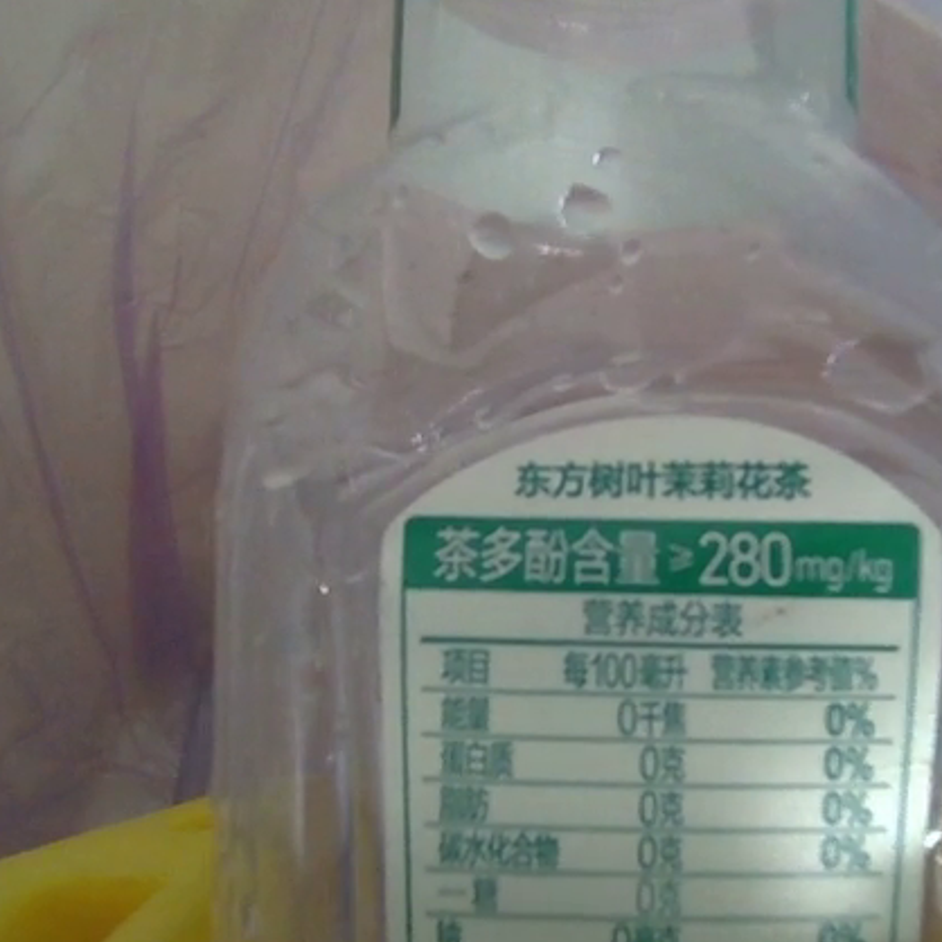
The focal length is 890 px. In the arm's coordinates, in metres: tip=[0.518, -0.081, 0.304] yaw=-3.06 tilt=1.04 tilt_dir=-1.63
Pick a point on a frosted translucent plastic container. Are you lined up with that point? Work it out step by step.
Frosted translucent plastic container: at (641, 512)
Spot straight below the gripper: (607, 823)
Offset right in the image ~ -0.008 m, after correcting for the viewing angle (in raw pixels, the point is right of the landing spot)
Offset up in the image ~ 0.010 m
Image right, in the arm's axes = (cos(yaw), sin(yaw)) = (cos(-3.06), sin(-3.06)) = (-0.997, -0.082)
Image up, in the arm's axes = (-sin(yaw), cos(yaw)) = (0.082, -0.997)
Move = offset right * image right + offset up * image up = -0.008 * (-0.997, -0.082) + 0.010 * (0.082, -0.997) = (0.009, -0.009) m
Target = tip + move = (0.518, -0.081) + (0.009, -0.009) = (0.527, -0.090) m
Length of the move = sqrt(0.009**2 + (-0.009)**2) = 0.013 m
Lined up (within 0.02 m)? 0.013 < 0.02, so yes
